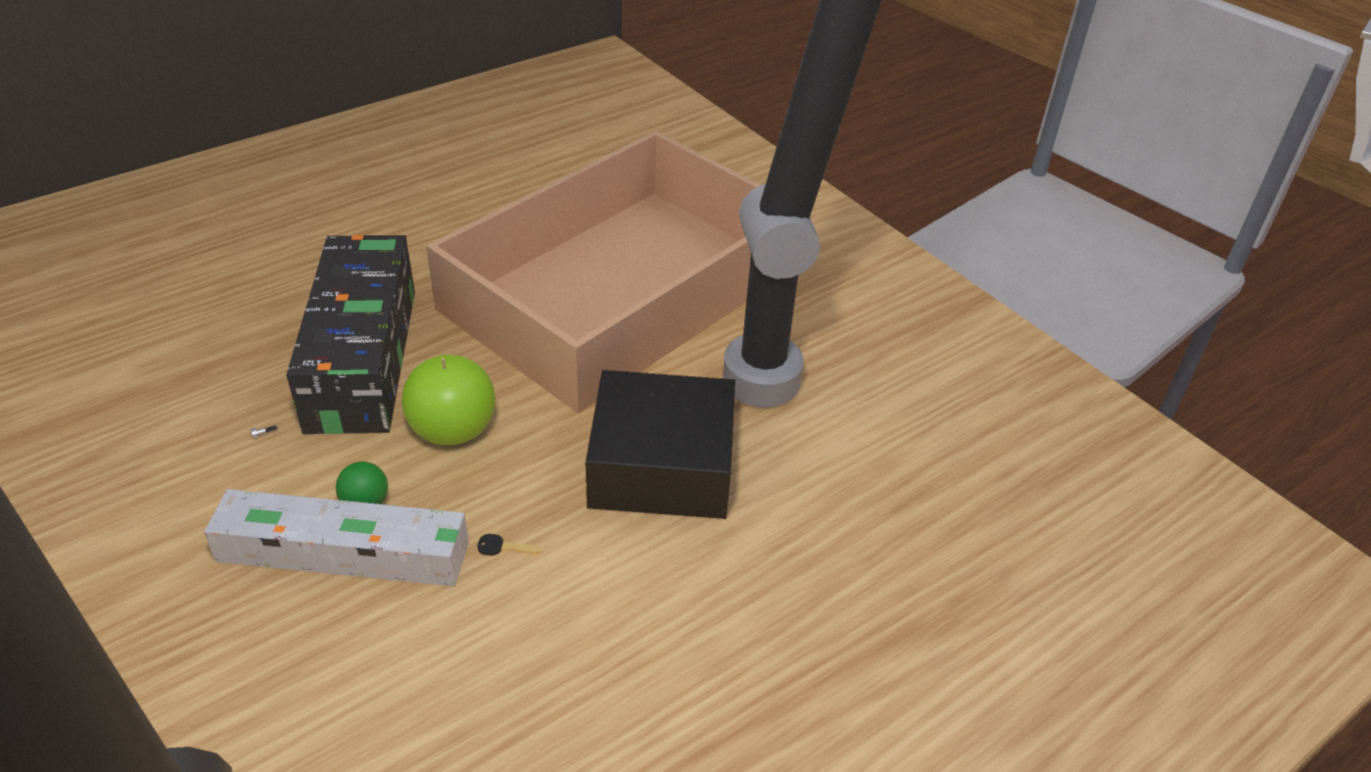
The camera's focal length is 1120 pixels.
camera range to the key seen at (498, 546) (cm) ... 85.7
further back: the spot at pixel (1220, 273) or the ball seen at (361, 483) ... spot at pixel (1220, 273)
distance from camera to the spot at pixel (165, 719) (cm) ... 74.3
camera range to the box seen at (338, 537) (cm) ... 81.5
